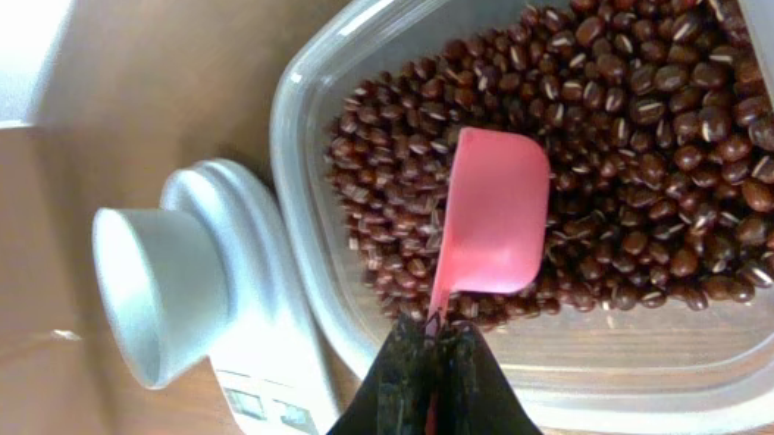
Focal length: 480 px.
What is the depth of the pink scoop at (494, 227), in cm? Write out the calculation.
Real span ≈ 3.9 cm
Opposite edges: (484, 291), (509, 134)
Span in pixels = √((509 - 484)² + (291 - 134)²) = 159 px
Depth = focal length × real span / span in pixels = 480 × 3.9 / 159 = 11.8 cm
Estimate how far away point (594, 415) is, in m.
0.107
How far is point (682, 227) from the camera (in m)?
0.126
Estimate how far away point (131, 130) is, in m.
0.515
